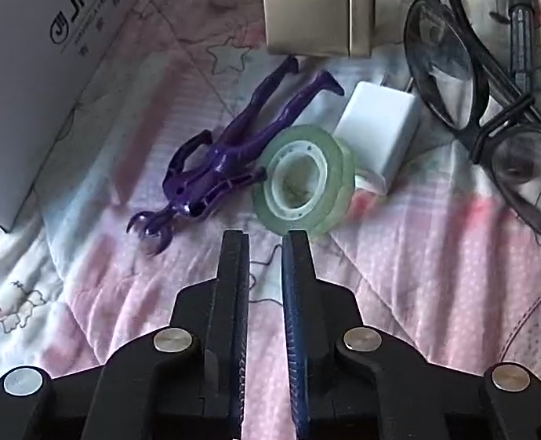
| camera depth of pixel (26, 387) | 69 millimetres. |
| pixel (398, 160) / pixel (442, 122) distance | 34 millimetres. |
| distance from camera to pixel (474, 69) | 178 millimetres. |
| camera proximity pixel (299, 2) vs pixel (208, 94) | Pixel (299, 2). |
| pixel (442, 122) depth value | 216 millimetres. |
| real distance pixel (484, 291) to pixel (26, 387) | 171 millimetres. |
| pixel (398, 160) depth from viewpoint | 205 millimetres. |
